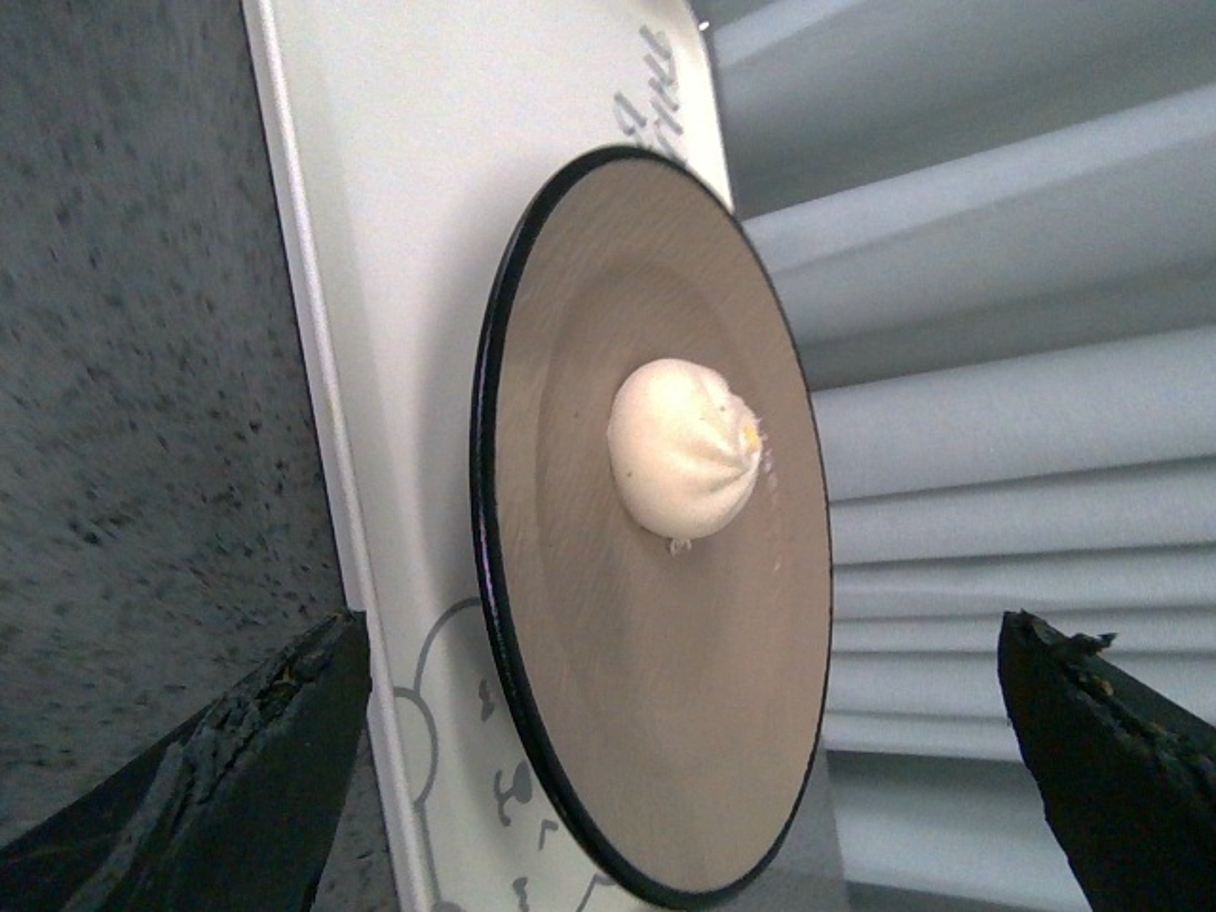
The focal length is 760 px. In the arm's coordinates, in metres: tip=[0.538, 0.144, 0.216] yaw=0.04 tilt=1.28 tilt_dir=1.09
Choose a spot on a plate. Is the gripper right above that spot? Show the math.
Plate: at (665, 675)
Spot straight below the gripper: (210, 688)
Offset right in the picture ~ 0.124 m
Offset up in the picture ~ 0.020 m
Picture right, in the arm's axes = (cos(yaw), sin(yaw)) = (cos(0.04), sin(0.04)) = (0.999, 0.040)
Picture up, in the arm's axes = (-sin(yaw), cos(yaw)) = (-0.040, 0.999)
Move = offset right * picture right + offset up * picture up = 0.124 * (0.999, 0.040) + 0.020 * (-0.040, 0.999) = (0.123, 0.025) m
Target = tip + move = (0.538, 0.144) + (0.123, 0.025) = (0.661, 0.169) m
Length of the move = sqrt(0.123**2 + 0.025**2) = 0.126 m
Lined up (within 0.02 m)? 0.126 >= 0.02, so no
